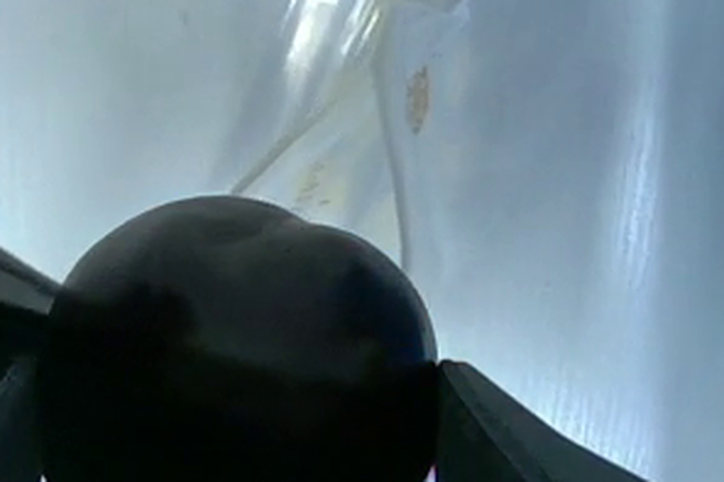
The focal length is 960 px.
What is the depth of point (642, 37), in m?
0.247
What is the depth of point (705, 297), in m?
0.254
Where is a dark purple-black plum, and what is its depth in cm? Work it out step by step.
Position in the image: (238, 360)
Edge pixels: (40, 415), (434, 415)
Size in the image = 434 - 40 = 394 px
Real size ≈ 5.5 cm
Distance from the camera = focal length × real size / size in the image = 960 × 5.5 / 394 = 13.4 cm
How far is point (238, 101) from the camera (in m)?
0.279
